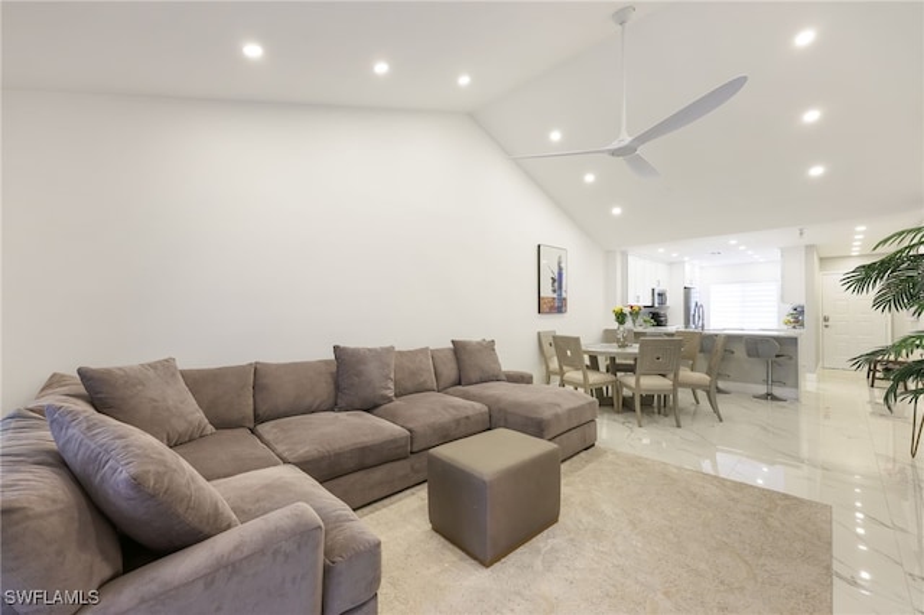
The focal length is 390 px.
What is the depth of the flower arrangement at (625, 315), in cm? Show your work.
Edge pixels: (612, 310), (641, 310)
Actual size ≈ 37.4 cm
Size in pixels = 641 - 612 = 29 px
Depth = focal length × actual size / size in pixels = 390 × 37.4 / 29 = 503.0 cm
